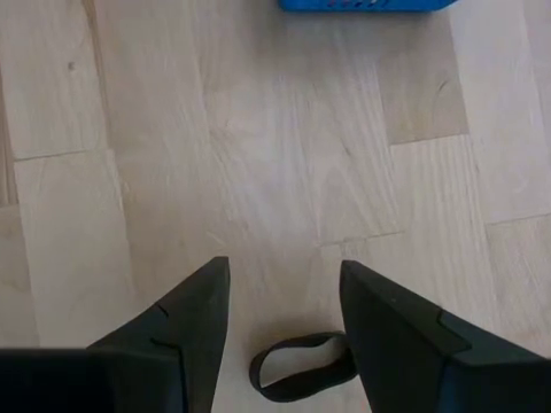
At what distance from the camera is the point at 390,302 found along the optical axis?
7.9 cm

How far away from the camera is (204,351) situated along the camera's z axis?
0.073 m

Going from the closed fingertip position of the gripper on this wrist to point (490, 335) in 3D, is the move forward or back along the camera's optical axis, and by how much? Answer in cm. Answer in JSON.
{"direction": "back", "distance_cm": 4.3}

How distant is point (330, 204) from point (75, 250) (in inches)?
5.05

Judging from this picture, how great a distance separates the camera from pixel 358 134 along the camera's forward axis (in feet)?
0.659

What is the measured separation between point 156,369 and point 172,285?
0.457 feet

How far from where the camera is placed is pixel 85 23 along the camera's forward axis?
0.179 m

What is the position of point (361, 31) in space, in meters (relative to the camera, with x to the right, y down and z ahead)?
(0.046, -0.095, 0.204)

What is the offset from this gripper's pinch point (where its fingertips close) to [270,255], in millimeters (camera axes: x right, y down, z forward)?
(-6, 5, 79)

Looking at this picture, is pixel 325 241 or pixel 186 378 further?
pixel 325 241

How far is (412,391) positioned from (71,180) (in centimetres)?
16.8

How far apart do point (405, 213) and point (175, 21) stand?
15.6 cm

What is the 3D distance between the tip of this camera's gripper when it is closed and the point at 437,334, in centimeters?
5.0

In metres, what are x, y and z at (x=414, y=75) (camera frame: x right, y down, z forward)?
(0.076, -0.072, 0.209)

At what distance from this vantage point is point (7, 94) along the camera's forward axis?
0.170 metres

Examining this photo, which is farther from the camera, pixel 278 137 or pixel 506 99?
pixel 506 99

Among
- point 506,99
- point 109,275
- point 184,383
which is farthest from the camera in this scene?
point 506,99

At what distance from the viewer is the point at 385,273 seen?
0.654ft

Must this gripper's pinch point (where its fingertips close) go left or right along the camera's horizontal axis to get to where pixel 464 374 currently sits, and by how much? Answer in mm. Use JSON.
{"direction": "right", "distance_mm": 24}

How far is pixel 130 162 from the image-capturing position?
0.586 feet

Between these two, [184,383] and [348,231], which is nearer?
[184,383]

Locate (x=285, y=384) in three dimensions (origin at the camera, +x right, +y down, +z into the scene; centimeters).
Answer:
(0.5, 8.7, 18.1)

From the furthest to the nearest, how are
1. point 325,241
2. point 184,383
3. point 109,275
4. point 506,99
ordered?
point 506,99, point 325,241, point 109,275, point 184,383

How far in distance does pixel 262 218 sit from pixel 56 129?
4.30 inches

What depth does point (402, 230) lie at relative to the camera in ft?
0.664

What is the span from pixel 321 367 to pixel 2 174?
182mm

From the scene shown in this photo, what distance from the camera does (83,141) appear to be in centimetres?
17.5
